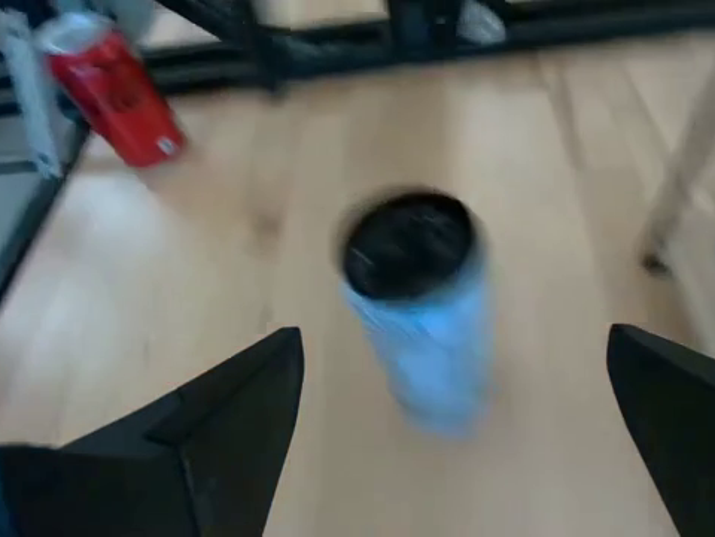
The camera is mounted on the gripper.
* **claw tip to the red can @ <100, 73> distance:** 41.1 cm
* **the silver-and-blue canned beverage @ <414, 252> L-R distance from jaws:** Left by 0.8 cm
* **TCP to the silver-and-blue canned beverage @ <414, 252> along tool axis:** 7.4 cm
